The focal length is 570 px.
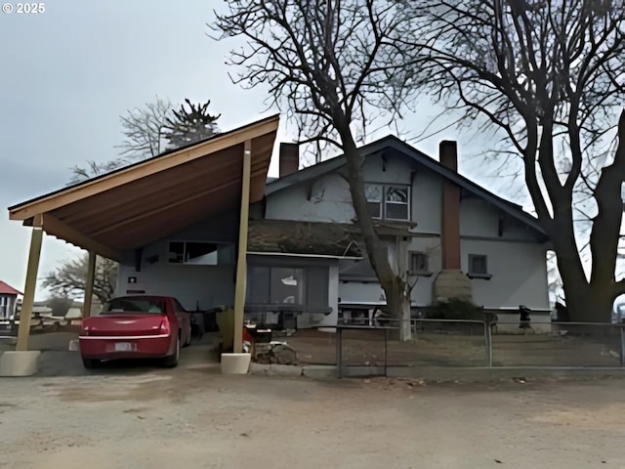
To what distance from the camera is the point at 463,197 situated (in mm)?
22594

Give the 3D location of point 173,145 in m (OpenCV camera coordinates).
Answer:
(-7.24, -4.65, 29.67)

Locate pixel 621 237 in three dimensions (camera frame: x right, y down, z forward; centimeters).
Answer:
(929, 10, 1714)

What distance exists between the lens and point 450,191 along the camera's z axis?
22.2 metres

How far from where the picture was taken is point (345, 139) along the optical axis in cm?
1614

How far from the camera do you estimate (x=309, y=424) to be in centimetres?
671

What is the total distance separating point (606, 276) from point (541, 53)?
20.5 feet

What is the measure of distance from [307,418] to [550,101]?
12.4m

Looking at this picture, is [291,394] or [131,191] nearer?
[291,394]

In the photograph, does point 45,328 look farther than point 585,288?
Yes

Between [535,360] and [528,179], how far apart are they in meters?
7.18

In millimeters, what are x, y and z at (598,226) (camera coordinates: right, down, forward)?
(7577, -220, 15133)

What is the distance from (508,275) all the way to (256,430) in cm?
1837

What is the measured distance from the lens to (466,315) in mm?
20078

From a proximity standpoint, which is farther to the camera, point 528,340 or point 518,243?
point 518,243

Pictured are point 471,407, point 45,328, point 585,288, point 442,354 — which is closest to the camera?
point 471,407

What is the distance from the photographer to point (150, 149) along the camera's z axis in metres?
30.0

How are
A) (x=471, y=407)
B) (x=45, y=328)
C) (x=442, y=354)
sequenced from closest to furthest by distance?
1. (x=471, y=407)
2. (x=442, y=354)
3. (x=45, y=328)

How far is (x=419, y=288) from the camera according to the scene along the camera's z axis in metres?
21.5

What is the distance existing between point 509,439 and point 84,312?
1337 centimetres

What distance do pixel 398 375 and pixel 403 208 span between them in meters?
12.5

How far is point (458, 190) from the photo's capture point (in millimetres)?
22281

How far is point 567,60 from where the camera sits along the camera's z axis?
15.2 m
